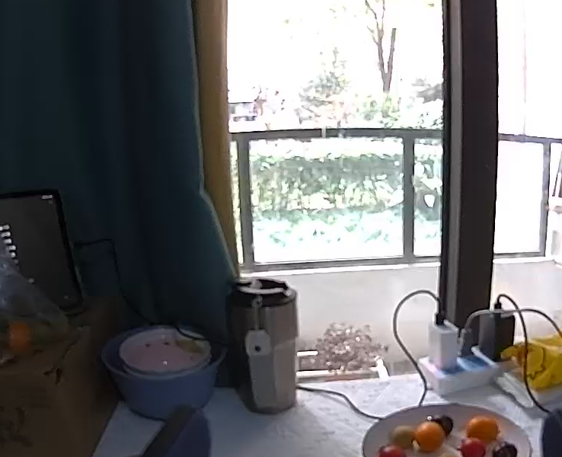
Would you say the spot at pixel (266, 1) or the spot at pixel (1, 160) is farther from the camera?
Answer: the spot at pixel (266, 1)
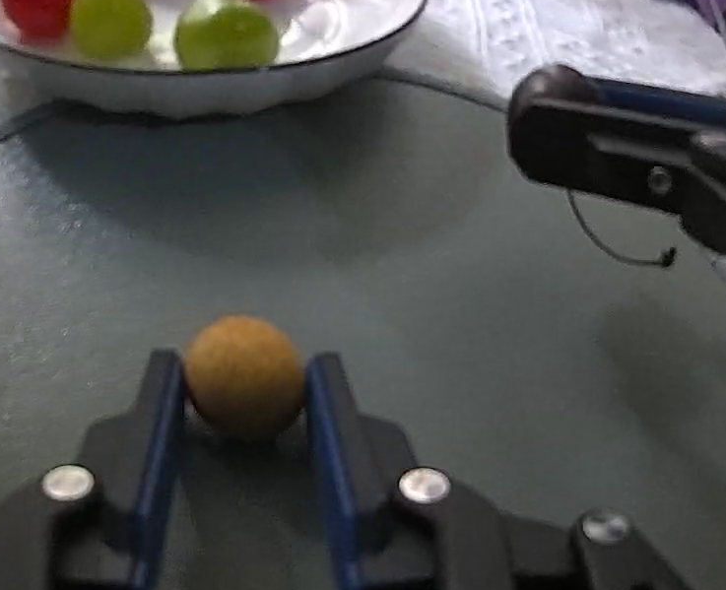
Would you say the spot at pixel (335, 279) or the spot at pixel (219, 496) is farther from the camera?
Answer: the spot at pixel (335, 279)
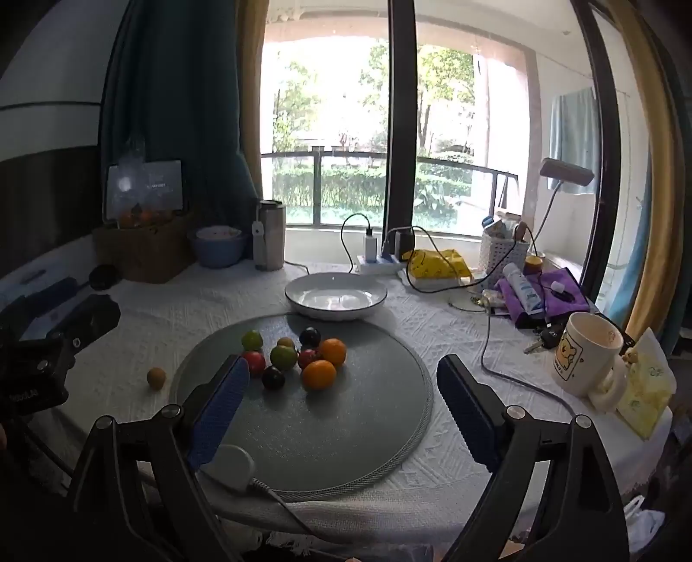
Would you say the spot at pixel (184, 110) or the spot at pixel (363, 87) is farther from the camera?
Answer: the spot at pixel (363, 87)
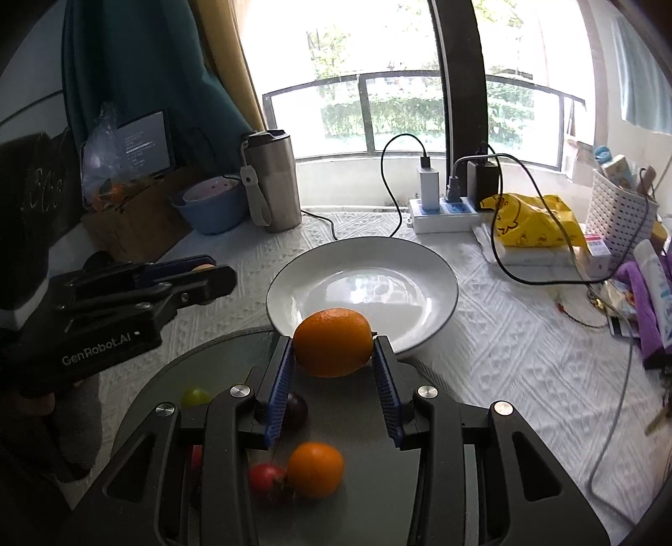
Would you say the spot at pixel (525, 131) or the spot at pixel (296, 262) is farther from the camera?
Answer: the spot at pixel (525, 131)
